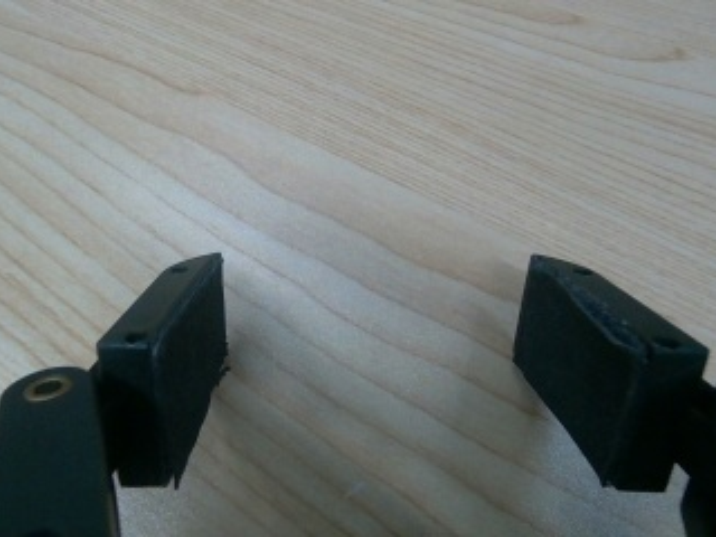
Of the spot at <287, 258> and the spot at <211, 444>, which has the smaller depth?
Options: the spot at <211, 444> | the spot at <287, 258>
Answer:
the spot at <211, 444>
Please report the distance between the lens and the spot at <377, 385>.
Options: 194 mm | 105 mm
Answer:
105 mm
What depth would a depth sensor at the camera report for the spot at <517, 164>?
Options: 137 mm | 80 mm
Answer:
137 mm
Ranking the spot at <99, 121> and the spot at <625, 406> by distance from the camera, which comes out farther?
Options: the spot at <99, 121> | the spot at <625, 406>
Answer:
the spot at <99, 121>
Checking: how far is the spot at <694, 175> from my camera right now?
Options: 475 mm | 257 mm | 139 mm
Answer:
139 mm
